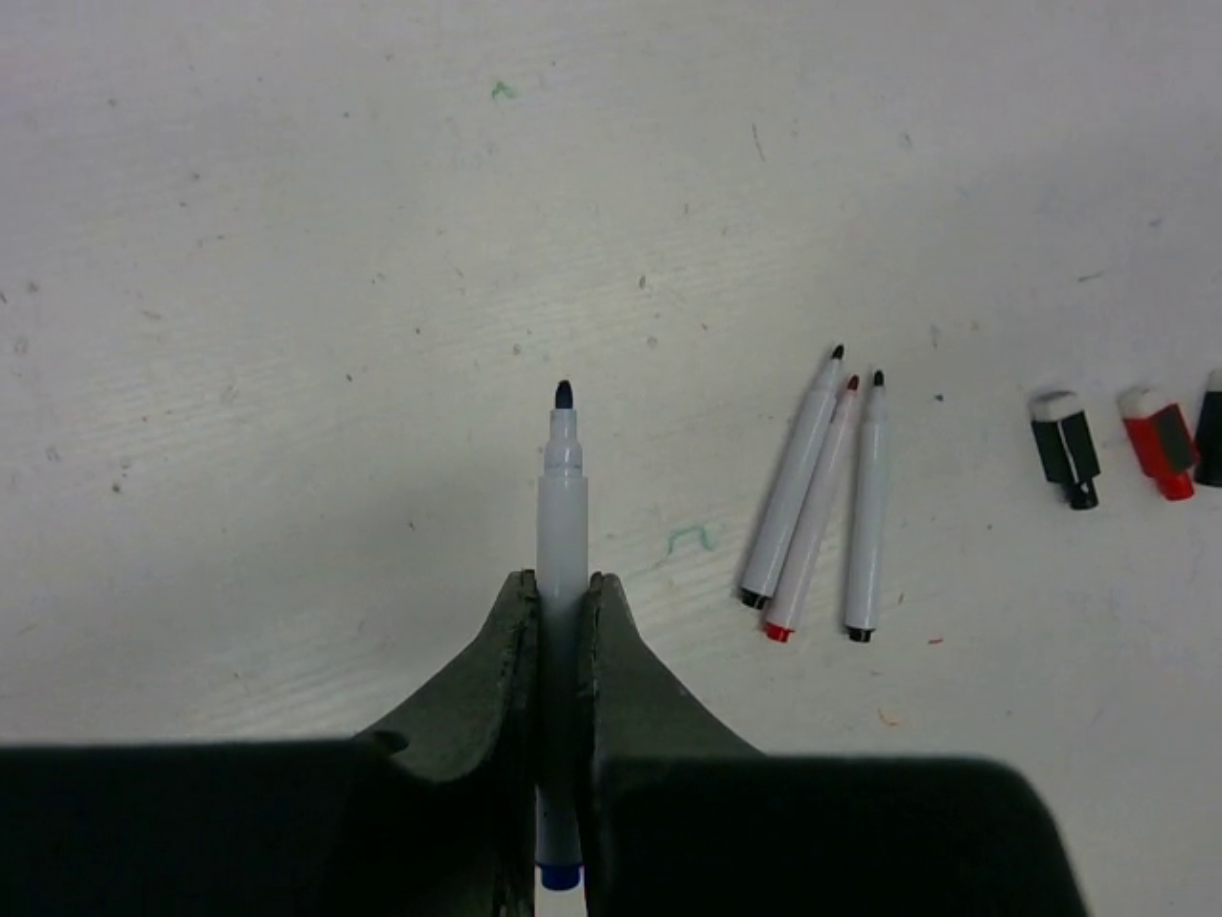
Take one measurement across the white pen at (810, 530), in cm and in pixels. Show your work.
True span ≈ 8.5 cm
Edge pixels: (776, 638), (858, 383)
Span in the image = √((858 − 776)² + (638 − 383)²) = 268 px
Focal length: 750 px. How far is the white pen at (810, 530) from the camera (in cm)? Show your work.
Depth = focal length × true span / span in the image = 750 × 8.5 / 268 = 23.8 cm
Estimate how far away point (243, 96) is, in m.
0.21
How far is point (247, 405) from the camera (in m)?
0.21
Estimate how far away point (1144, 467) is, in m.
0.26
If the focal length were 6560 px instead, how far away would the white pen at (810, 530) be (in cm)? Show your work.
Depth = focal length × true span / span in the image = 6560 × 8.5 / 268 = 208.1 cm
